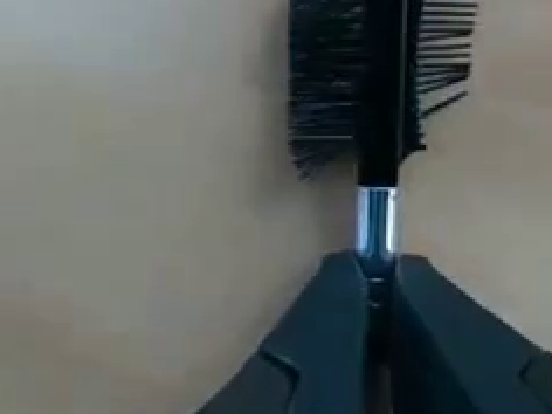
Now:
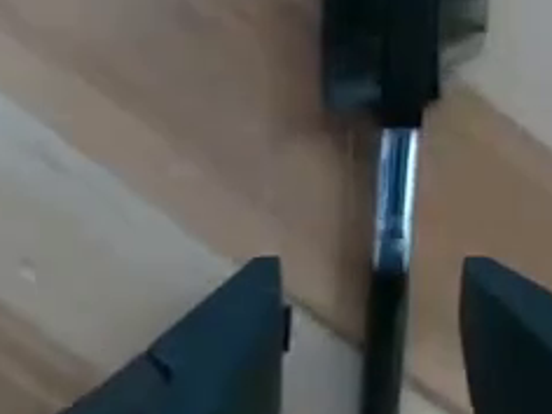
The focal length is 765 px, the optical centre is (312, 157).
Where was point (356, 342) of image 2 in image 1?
out of view
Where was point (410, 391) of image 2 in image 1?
out of view
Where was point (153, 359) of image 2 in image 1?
on the gripper
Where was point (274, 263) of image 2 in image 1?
on the gripper
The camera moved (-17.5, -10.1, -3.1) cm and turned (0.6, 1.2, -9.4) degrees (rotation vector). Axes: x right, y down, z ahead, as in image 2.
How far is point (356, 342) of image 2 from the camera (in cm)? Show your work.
In image 1: out of view, so can't triangulate
Depth ~ 11.7 cm
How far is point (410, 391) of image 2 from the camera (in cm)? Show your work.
In image 1: out of view, so can't triangulate
Depth ~ 11.9 cm
